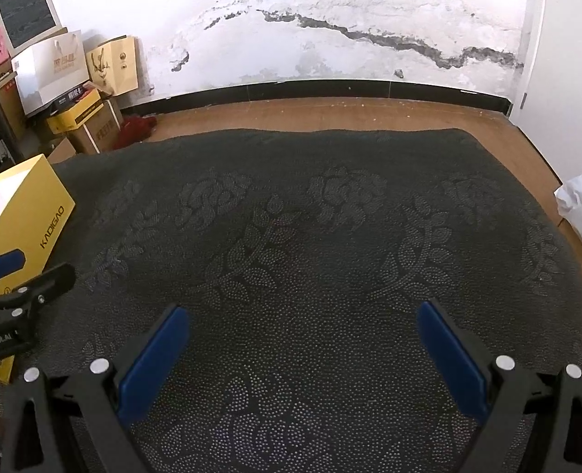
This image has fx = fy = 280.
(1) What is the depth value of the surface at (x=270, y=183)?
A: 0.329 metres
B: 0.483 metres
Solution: A
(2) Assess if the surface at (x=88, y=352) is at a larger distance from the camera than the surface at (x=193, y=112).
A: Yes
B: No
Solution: B
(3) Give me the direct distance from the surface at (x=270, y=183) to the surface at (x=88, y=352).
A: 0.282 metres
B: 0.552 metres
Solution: A
